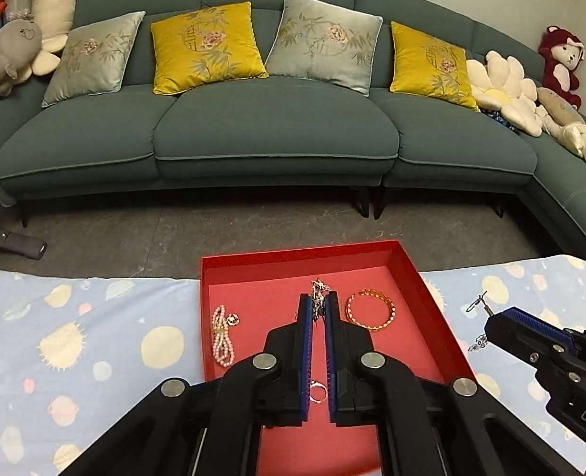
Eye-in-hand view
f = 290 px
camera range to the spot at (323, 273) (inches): 14.5
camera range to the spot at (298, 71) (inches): 39.2
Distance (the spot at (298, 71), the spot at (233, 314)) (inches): 39.1
